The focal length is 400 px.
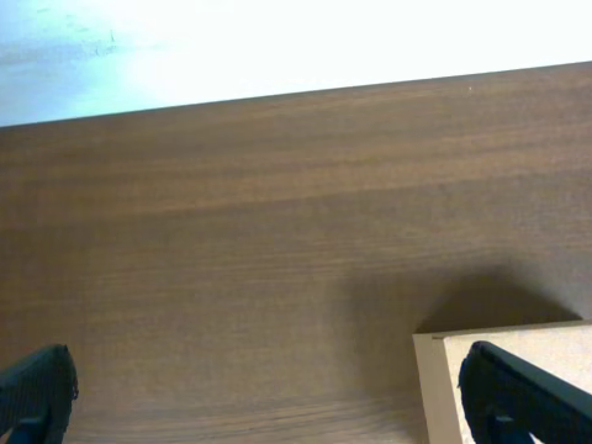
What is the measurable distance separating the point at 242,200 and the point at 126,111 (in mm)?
211

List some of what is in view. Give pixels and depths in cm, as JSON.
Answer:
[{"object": "white wall", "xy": [189, 43], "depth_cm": 43.2}]

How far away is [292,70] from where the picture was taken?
49.7 centimetres

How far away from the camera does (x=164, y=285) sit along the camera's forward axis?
1.562 ft

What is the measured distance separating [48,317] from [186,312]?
17.1 centimetres

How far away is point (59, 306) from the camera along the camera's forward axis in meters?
0.470

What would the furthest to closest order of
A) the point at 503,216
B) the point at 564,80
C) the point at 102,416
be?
the point at 564,80 → the point at 503,216 → the point at 102,416

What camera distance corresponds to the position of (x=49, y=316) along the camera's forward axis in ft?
1.532

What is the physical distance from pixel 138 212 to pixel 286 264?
0.657 ft

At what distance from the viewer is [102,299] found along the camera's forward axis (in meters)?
0.472

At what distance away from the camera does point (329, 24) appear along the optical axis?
16.88 inches

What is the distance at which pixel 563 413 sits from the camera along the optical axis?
6.6 centimetres

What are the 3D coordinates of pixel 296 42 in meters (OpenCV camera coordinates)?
(0.000, -0.202, 0.450)

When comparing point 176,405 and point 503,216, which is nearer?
point 176,405

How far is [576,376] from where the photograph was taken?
348mm

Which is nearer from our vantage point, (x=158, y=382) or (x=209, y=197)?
(x=158, y=382)

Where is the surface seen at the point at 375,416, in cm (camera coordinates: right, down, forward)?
(8.6, 21.0, 43.6)

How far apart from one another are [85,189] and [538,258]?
1.859ft
